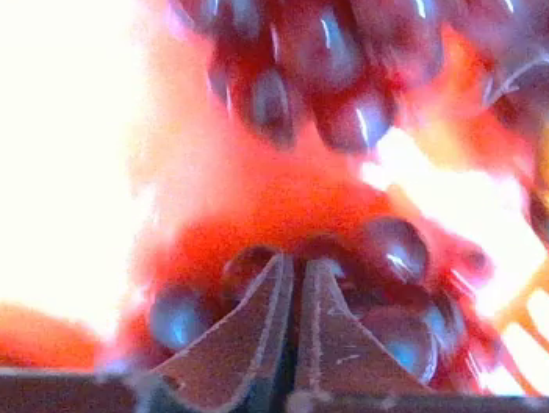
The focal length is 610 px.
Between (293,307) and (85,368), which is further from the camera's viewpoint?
(85,368)

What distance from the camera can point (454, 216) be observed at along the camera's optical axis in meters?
0.193

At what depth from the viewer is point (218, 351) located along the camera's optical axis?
0.090 metres

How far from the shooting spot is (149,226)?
17.7cm

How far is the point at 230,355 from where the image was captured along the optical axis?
0.288 feet

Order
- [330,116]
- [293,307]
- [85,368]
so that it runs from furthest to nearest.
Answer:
[85,368]
[330,116]
[293,307]

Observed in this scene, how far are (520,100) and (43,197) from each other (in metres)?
0.124

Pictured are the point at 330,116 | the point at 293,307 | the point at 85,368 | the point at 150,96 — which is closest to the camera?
the point at 293,307

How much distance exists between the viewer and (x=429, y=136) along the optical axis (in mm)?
181

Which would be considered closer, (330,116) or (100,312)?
(330,116)

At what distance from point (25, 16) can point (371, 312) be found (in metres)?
0.111

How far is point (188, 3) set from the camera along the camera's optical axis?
125 millimetres

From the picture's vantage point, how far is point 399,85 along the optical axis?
0.138 m

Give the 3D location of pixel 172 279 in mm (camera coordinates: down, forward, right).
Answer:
(21, 183, -29)

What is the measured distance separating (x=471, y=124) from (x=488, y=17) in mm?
68

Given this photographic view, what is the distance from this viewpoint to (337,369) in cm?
8.1

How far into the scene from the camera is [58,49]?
0.157 meters

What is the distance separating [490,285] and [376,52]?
109 mm

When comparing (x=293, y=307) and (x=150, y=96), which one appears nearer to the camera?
(x=293, y=307)

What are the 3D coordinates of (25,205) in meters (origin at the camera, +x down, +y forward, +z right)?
(0.000, 0.170, -0.066)

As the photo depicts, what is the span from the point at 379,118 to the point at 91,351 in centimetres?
11.1

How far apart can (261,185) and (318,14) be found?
0.211 feet

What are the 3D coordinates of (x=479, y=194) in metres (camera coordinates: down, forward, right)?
(-0.004, 0.192, 0.066)
